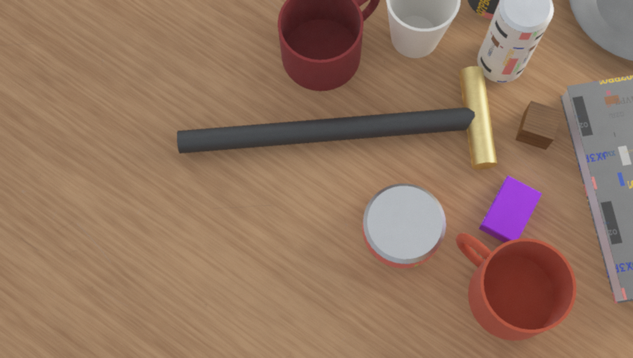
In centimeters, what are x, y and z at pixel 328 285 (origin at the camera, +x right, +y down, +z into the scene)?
(1.2, 11.1, 88.5)

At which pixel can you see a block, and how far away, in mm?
[510,210], 884 mm

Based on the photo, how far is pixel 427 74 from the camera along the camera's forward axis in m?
0.951

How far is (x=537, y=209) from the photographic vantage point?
905mm

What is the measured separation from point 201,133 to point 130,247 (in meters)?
0.142

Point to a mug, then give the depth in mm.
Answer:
[518, 286], 878 mm

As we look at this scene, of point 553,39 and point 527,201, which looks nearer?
point 527,201

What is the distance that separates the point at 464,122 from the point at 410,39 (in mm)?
106

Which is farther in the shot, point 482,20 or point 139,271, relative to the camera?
point 482,20

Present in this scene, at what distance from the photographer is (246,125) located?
915mm

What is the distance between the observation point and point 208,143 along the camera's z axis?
2.975ft

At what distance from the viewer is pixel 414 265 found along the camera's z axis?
87.8 cm

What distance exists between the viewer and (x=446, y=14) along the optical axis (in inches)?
36.10

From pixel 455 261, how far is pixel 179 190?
305 millimetres

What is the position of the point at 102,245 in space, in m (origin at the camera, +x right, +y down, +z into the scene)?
(-0.227, 0.071, 0.900)

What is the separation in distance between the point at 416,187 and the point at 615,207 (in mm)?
205

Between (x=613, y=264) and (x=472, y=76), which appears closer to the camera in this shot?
(x=613, y=264)

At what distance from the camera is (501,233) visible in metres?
0.878

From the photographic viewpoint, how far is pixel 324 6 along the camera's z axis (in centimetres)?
93.7
